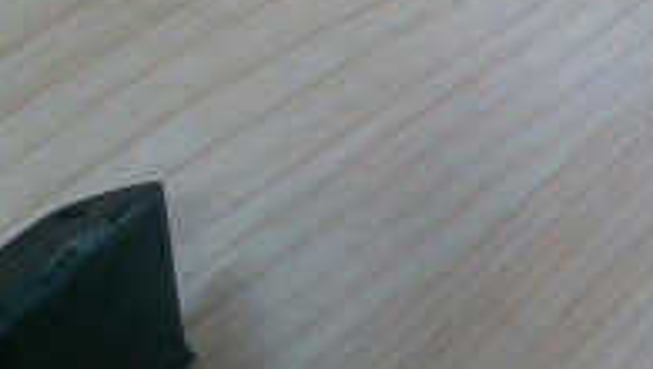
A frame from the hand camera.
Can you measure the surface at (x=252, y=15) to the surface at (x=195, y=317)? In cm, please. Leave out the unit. 5.0
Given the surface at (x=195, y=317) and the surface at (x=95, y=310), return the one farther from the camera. surface at (x=195, y=317)
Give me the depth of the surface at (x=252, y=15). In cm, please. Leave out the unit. 12.2
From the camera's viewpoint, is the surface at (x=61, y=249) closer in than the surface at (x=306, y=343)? yes
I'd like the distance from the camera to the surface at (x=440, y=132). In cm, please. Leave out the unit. 10.7
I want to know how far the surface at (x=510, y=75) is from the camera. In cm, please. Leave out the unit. 10.9
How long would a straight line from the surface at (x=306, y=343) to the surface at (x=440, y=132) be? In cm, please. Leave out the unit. 3.6
